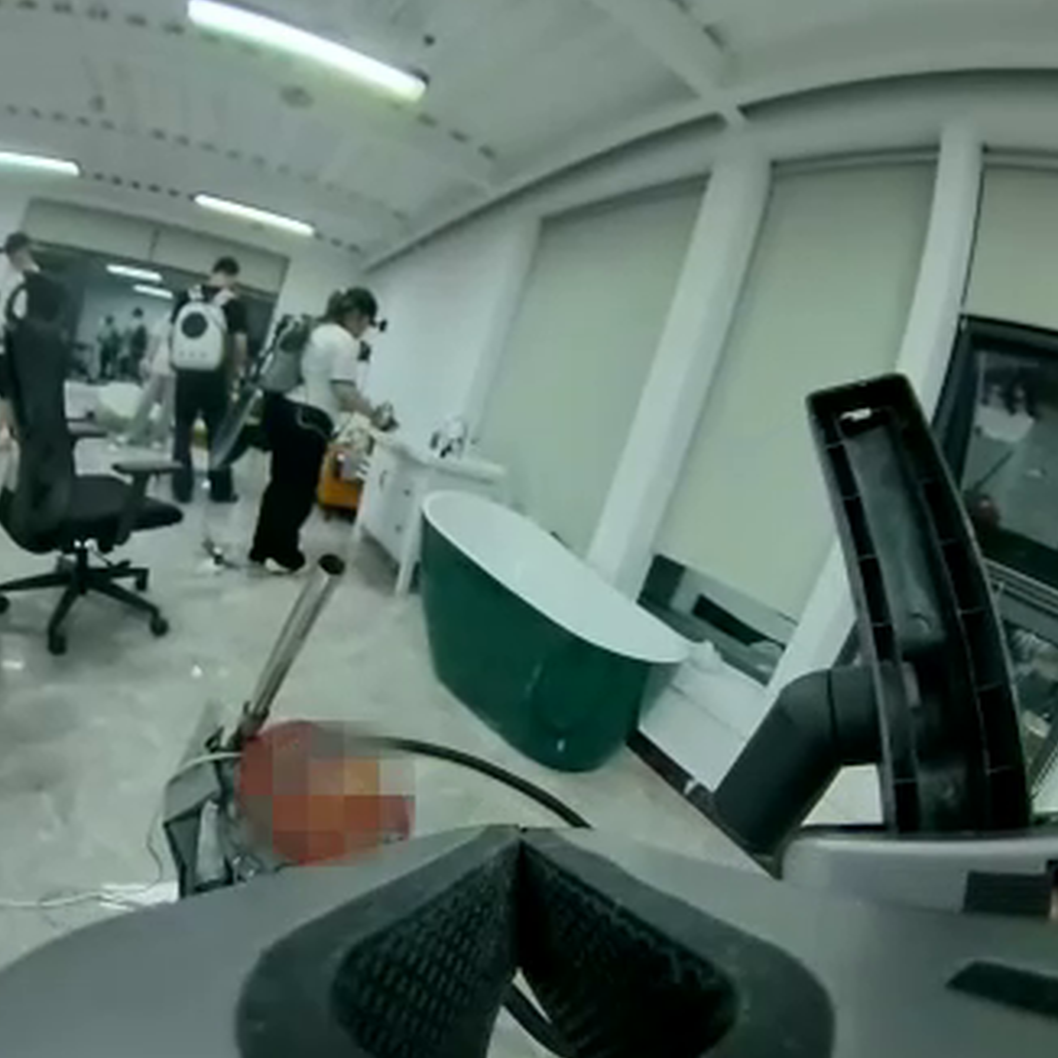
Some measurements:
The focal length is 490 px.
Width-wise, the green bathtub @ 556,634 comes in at 0.968m.
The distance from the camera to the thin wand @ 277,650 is 0.574m.
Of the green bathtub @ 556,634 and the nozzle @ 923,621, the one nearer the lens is the nozzle.
